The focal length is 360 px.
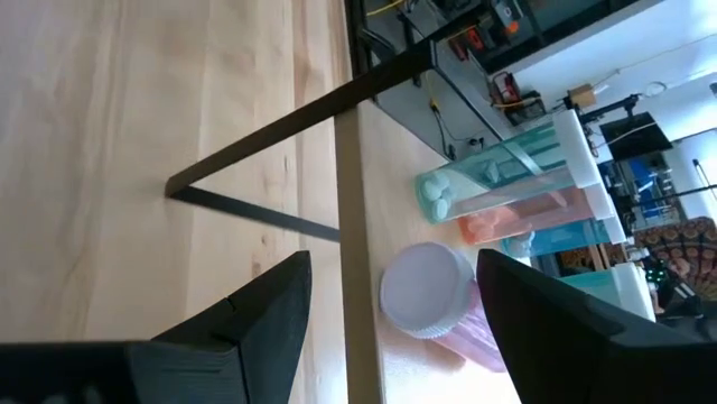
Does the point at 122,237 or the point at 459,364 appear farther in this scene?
the point at 122,237

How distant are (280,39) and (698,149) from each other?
5.023m

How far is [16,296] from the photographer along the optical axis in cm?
15.2

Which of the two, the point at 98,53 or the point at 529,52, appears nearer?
the point at 98,53

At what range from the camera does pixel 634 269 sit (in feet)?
0.437

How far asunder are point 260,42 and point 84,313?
0.830ft

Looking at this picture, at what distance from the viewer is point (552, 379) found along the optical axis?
0.071 meters

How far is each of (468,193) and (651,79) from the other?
539.8cm

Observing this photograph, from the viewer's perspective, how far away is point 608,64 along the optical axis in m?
4.396

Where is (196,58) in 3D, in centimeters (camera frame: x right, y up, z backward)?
(-12.4, 10.4, -26.3)

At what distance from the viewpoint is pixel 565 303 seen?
2.78 inches

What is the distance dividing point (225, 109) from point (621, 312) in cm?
27.0

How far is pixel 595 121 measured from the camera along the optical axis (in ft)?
10.128

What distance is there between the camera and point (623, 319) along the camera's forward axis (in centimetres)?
6.5

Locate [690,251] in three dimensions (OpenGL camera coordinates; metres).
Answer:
(2.979, -0.454, -3.310)

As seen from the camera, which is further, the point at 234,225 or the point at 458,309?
the point at 234,225

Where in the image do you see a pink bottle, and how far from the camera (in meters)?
(431, 296), 0.101 meters

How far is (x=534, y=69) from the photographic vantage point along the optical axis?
15.448 ft
